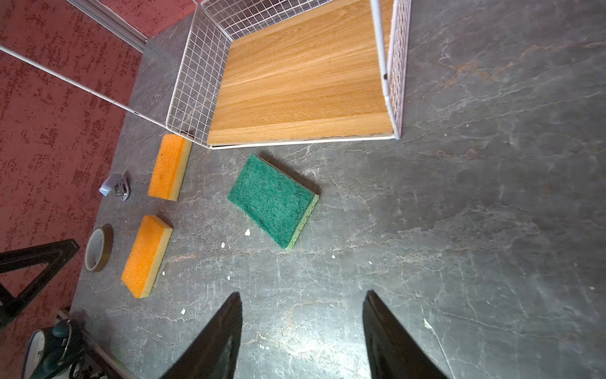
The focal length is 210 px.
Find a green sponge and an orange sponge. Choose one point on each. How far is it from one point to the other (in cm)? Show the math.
Green sponge: at (278, 203), depth: about 25.5 cm
Orange sponge: at (142, 267), depth: about 36.4 cm
Offset in the image plane: about 26.9 cm
Depth offset = 36.4 - 25.5 = 10.9 cm
Total distance = sqrt(offset in the image plane^2 + depth offset^2) = sqrt(26.9^2 + 10.9^2) = 29.0 cm
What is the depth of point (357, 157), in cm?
24.3
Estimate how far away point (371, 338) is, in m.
0.084
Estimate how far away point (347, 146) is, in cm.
25.2
